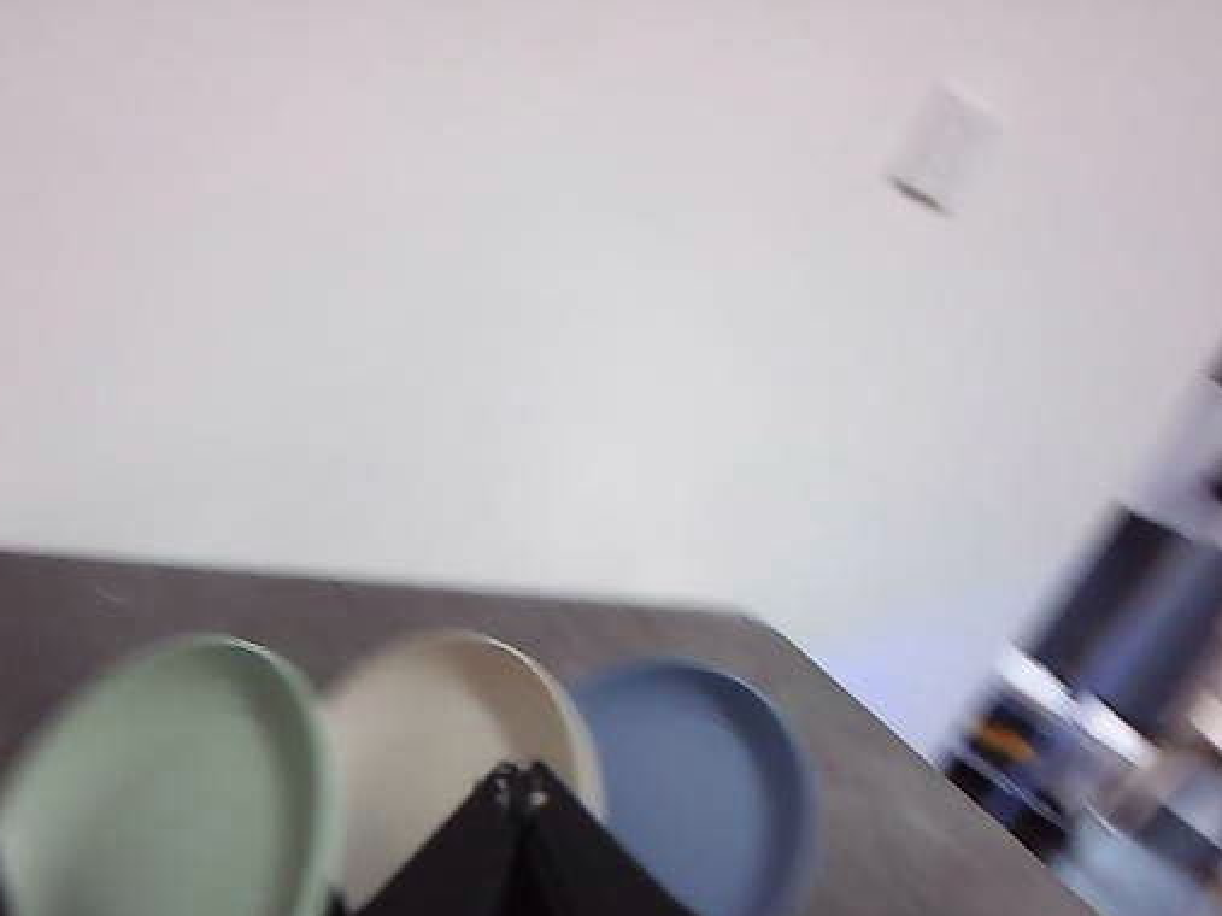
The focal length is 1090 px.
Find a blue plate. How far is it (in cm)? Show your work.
Position in the image: (695, 782)
Edges: (596, 674), (801, 878)
Apparent size = sqrt((801 - 596)^2 + (878 - 674)^2) = 289 px
Physical size ≈ 16.2 cm
Depth = focal length * physical size / apparent size = 1090 * 16.2 / 289 = 61.1 cm
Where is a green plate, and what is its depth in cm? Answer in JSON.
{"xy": [160, 823], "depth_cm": 46.5}
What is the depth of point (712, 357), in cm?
97.7
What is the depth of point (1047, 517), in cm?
138.7
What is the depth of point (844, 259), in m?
0.982
